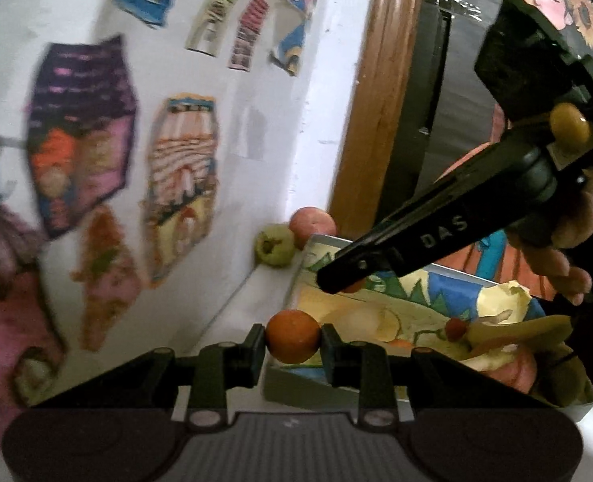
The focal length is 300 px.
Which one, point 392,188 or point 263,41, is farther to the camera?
point 392,188

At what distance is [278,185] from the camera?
0.403m

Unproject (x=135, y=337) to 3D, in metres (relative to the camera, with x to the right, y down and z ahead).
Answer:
(-0.086, 0.050, 0.135)

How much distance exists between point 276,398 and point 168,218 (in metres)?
0.138

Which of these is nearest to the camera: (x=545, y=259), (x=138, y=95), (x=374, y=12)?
(x=138, y=95)

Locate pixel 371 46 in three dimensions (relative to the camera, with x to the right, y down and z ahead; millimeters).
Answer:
(115, -302, 377)

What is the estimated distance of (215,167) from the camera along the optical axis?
19.6cm

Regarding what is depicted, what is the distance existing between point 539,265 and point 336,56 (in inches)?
16.12

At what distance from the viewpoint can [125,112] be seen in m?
0.098

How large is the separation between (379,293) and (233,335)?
194 millimetres

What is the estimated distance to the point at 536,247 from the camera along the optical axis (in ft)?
0.433

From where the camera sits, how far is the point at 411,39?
362mm

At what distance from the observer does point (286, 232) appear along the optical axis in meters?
0.366

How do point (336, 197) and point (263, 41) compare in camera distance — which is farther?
point (336, 197)

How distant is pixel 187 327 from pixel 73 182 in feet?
0.505

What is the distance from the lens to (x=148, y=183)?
0.421 feet

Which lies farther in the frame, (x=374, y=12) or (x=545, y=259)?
(x=374, y=12)

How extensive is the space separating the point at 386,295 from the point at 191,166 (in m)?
0.281

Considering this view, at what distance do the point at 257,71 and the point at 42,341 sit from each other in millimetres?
235

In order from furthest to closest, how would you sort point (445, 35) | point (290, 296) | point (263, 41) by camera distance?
point (445, 35) → point (290, 296) → point (263, 41)

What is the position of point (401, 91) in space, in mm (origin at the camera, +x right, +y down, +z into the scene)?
(161, -233, 397)

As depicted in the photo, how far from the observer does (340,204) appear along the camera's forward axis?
0.476 metres

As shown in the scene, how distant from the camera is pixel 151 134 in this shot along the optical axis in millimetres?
120
